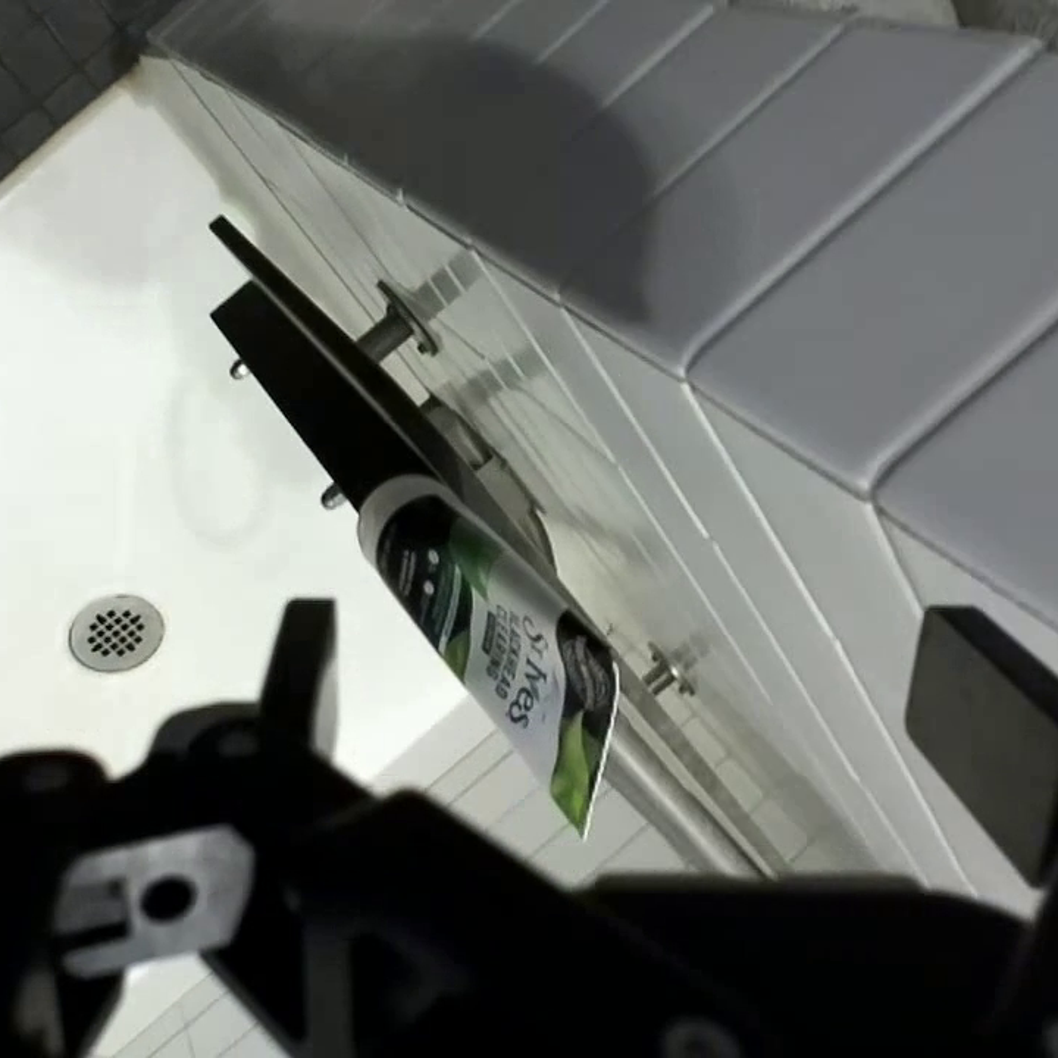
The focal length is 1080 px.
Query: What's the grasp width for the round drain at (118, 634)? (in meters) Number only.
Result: 0.12
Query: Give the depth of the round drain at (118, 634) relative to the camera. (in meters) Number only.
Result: 1.38
